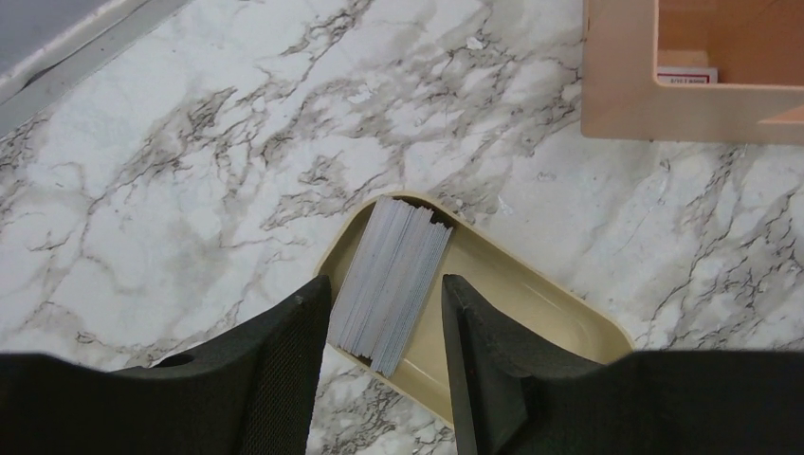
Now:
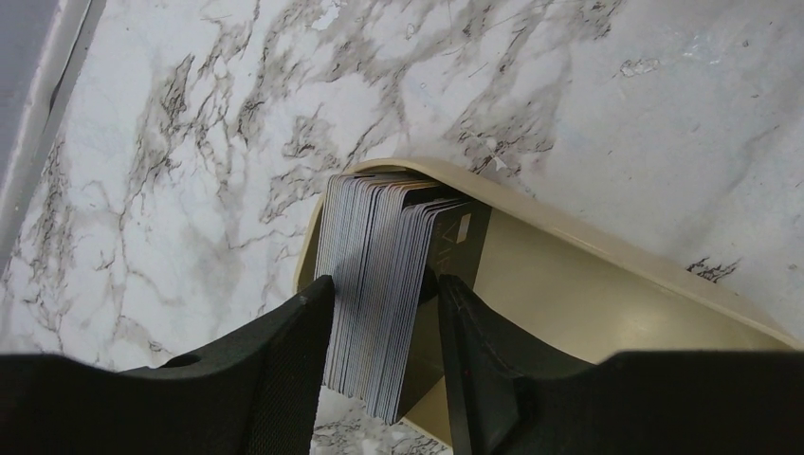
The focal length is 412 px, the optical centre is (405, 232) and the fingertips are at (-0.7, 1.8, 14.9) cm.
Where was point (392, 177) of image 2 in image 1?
[414, 206]
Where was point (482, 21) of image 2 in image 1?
[464, 129]
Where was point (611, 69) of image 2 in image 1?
[532, 175]
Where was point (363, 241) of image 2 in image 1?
[396, 243]
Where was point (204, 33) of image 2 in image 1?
[252, 76]
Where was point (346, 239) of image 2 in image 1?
[383, 240]
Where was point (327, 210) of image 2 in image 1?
[373, 216]
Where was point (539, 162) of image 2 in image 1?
[487, 220]
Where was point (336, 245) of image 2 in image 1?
[374, 245]
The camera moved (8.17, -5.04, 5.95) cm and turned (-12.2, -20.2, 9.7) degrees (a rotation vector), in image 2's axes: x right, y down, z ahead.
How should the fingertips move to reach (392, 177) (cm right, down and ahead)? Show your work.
Match in image 1: (414, 206)
Lens distortion: small
Without the rotation = (414, 206) rotated by (12.2, 20.2, -9.7) degrees = (557, 95)
Shift in x = 557 − 392 = 165 px
Pixels from centre = 557 − 405 = 152 px
Depth = (focal length × move right − pixels from centre × move ahead) ÷ shift = (412 × 8.17 − 152 × 5.95) ÷ 165 = (3366.04 − 904.4) ÷ 165 = 2461.64 ÷ 165 = 14.9 cm
Right of the camera = (x − centre x) × depth ÷ focal length = (392 − 405) × 14.9 ÷ 412 = -0.5 cm
Down from the camera = (y − centre y) × depth ÷ focal length = (177 − 232) × 14.9 ÷ 412 = -2.0 cm
From the fingertips = (right, down, depth) − fingertips = (-0.5, -2.0, 14.9) − (-0.7, 1.8, 14.9) = (0.2, -3.8, 0.0) cm
Would the fingertips close on that exact spot? no
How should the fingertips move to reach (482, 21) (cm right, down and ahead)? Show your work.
Match in image 1: (464, 129)
Lens distortion: small
Without the rotation = (464, 129) rotated by (12.2, 20.2, -9.7) degrees = (609, -16)
Shift in x = 609 − 482 = 127 px
Pixels from centre = 609 − 405 = 204 px
Depth = (focal length × move right − pixels from centre × move ahead) ÷ shift = (412 × 8.17 − 204 × 5.95) ÷ 127 = (3366.04 − 1213.8) ÷ 127 = 2152.24 ÷ 127 = 16.9 cm
Right of the camera = (x − centre x) × depth ÷ focal length = (482 − 405) × 16.9 ÷ 412 = 3.2 cm
Down from the camera = (y − centre y) × depth ÷ focal length = (21 − 232) × 16.9 ÷ 412 = -8.7 cm
From the fingertips = (right, down, depth) − fingertips = (3.2, -8.7, 16.9) − (-0.7, 1.8, 14.9) = (3.9, -10.5, 2.0) cm
Would the fingertips close on that exact spot? no
